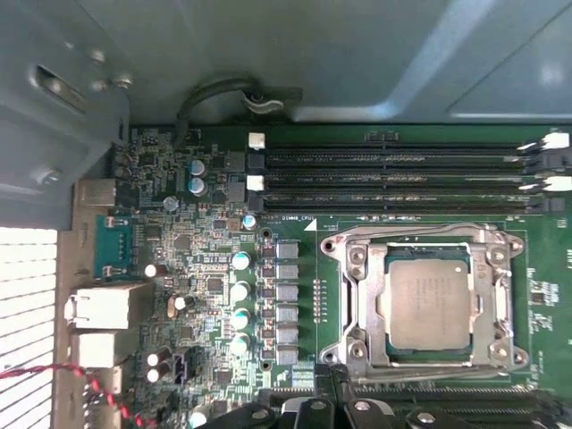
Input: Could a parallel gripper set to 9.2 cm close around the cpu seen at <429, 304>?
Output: yep
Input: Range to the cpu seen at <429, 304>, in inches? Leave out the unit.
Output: 6.7
